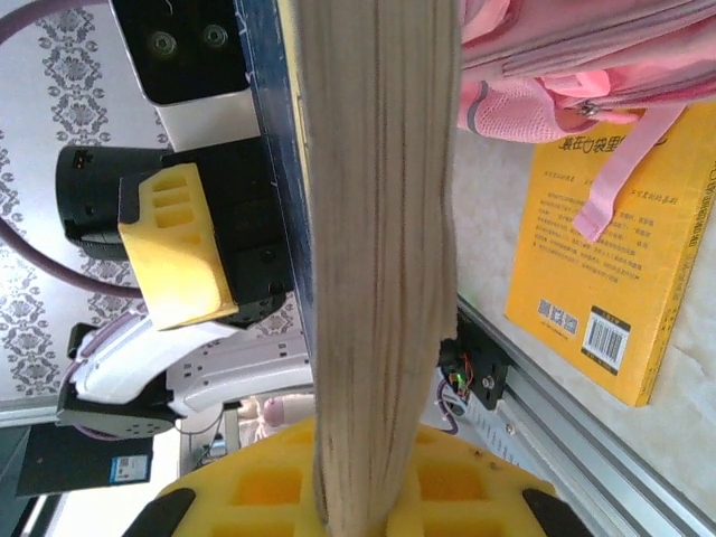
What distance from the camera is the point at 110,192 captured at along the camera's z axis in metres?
0.234

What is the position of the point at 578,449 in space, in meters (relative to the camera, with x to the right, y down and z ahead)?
(0.179, 0.142, 0.353)

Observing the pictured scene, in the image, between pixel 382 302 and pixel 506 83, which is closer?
pixel 382 302

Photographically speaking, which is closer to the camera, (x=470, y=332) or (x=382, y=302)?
(x=382, y=302)

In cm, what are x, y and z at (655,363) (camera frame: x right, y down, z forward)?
(18.9, 5.7, 27.7)

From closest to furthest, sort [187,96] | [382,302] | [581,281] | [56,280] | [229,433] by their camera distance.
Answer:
[382,302] → [187,96] → [581,281] → [56,280] → [229,433]

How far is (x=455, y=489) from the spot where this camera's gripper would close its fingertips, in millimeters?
30

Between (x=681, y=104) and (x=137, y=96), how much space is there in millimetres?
656

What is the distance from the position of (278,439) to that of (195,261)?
58 millimetres

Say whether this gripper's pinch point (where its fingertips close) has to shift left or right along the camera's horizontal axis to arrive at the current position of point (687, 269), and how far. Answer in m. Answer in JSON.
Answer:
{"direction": "right", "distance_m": 0.192}

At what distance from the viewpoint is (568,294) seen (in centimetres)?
33.7

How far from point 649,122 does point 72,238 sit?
33.9 centimetres

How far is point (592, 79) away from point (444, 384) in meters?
0.423

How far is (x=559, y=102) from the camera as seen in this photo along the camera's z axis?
0.270m

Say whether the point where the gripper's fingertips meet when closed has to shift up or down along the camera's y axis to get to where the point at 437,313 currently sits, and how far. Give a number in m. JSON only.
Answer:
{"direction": "up", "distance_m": 0.030}

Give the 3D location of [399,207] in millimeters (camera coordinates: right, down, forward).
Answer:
(5, -7, 50)

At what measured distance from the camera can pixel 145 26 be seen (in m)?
0.152

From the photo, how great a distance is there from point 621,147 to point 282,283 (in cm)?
23.3

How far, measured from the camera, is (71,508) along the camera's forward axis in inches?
36.11

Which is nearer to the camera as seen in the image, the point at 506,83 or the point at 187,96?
the point at 187,96

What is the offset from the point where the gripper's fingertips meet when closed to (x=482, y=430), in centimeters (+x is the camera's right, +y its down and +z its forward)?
(14.2, 14.4, 40.9)

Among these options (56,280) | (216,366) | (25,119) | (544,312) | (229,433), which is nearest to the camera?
(544,312)

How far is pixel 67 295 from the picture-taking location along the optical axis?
2.319 ft

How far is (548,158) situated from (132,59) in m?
0.301

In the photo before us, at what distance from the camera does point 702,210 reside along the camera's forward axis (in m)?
0.242

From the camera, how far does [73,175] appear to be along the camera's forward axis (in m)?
0.230

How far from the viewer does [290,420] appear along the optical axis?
1045 millimetres
